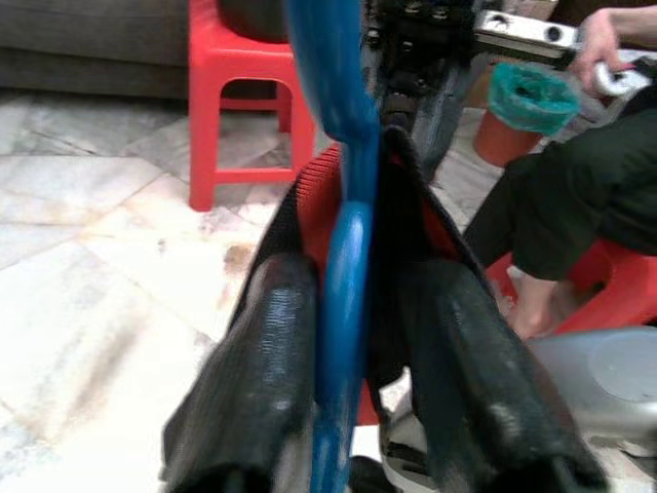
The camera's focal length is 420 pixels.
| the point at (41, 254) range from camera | 94.6 cm |
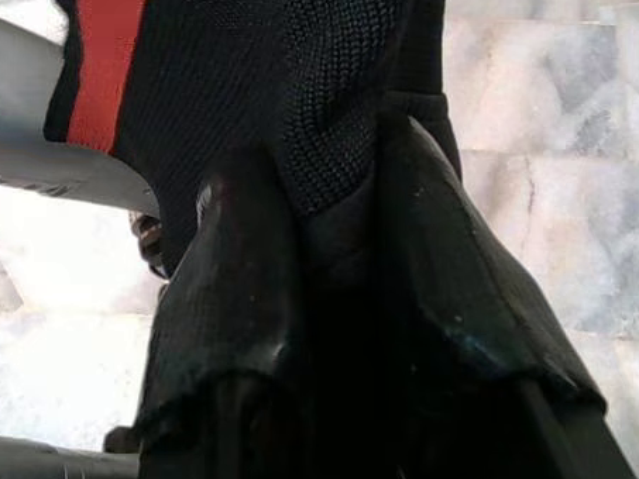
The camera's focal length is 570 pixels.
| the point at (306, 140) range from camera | 7.1 cm |
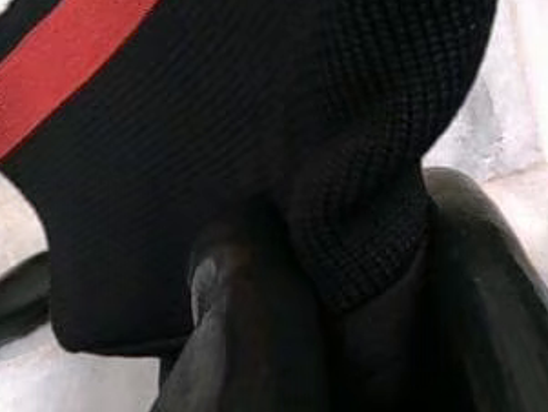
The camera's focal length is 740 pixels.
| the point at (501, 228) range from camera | 7.1 cm |
